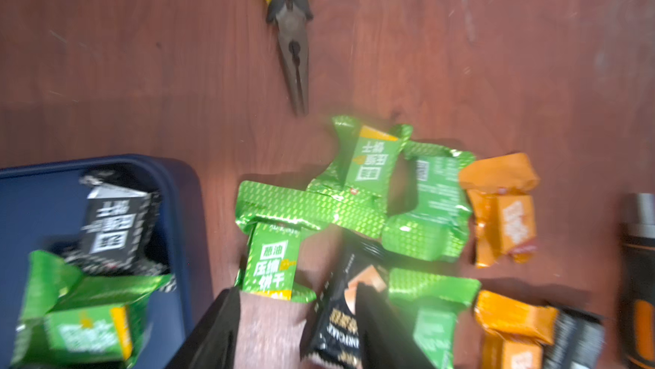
[request] Someone told to hand over the left one of the green packet at pixel (x=82, y=317) and the black packet at pixel (x=572, y=354), as seen in this photo, gives the green packet at pixel (x=82, y=317). Was that wrong?
[a] no
[b] yes
[reply] a
[request] To pan the camera from the black packet at pixel (x=572, y=354) toward the green packet at pixel (x=82, y=317), which way should it not turn, right or left?
[a] right
[b] left
[reply] a
